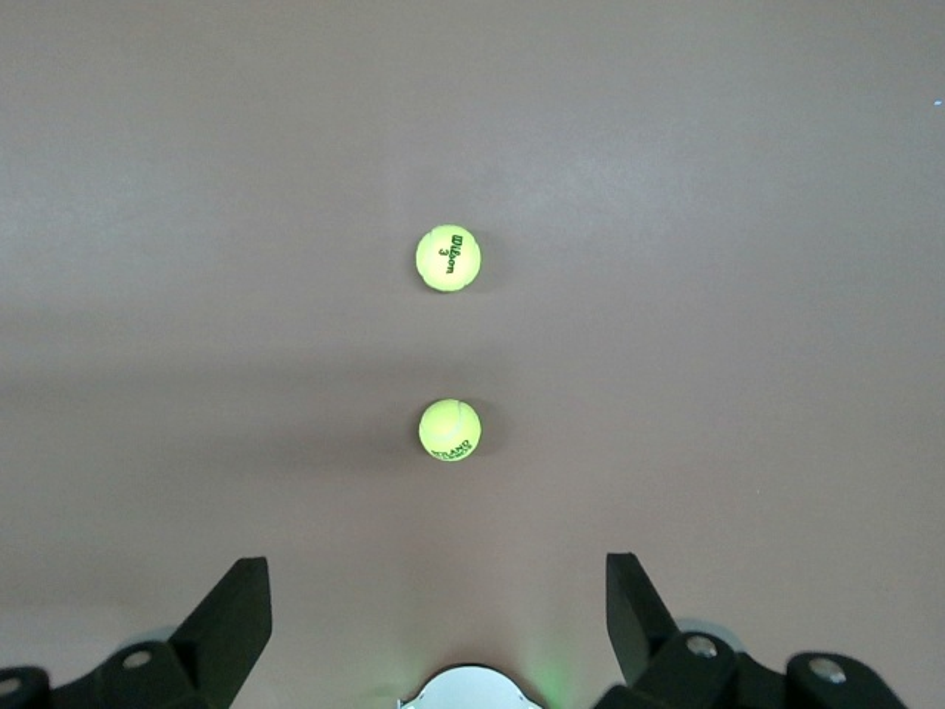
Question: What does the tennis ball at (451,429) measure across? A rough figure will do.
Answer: About 66 mm

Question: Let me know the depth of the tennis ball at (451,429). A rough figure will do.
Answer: About 607 mm

